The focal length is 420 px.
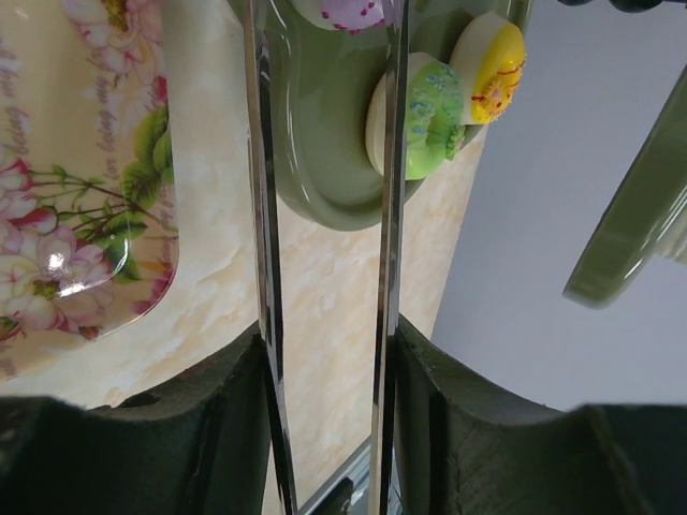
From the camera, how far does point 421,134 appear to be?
8.55 inches

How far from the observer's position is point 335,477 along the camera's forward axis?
1.466ft

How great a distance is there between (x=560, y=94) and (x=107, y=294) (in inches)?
15.91

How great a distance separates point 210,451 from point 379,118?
0.19 m

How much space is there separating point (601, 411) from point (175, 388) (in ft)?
0.23

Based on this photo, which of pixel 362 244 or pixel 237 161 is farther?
pixel 362 244

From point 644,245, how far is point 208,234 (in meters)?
0.16

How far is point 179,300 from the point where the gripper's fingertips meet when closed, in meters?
0.07

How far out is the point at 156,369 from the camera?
18.8 centimetres

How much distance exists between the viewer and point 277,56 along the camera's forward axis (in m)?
0.16

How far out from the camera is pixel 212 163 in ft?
0.55

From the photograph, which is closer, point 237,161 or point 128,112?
point 128,112

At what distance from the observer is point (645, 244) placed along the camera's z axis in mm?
120

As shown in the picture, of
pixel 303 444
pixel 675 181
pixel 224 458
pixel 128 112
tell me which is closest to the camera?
pixel 224 458

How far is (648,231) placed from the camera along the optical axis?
0.383 ft

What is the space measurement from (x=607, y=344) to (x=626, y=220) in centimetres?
39.6

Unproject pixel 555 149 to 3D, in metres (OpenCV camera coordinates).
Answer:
(0.205, -0.108, 0.403)

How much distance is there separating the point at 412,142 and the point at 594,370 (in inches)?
15.45

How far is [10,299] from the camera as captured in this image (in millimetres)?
126

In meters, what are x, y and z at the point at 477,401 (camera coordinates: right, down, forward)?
(0.023, 0.024, 0.073)

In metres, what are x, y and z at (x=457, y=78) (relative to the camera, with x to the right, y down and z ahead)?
(0.061, -0.098, 0.224)

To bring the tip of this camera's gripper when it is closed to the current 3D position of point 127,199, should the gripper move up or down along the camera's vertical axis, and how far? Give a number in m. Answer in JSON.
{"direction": "up", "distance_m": 0.041}

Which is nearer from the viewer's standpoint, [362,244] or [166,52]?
[166,52]

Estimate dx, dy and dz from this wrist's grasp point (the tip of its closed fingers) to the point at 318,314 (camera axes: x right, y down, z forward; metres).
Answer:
(-0.013, 0.016, 0.131)

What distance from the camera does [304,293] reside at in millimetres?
257

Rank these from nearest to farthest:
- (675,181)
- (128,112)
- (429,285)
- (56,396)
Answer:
1. (675,181)
2. (128,112)
3. (56,396)
4. (429,285)

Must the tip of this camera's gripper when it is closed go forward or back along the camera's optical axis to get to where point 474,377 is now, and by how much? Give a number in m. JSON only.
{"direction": "back", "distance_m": 0.060}
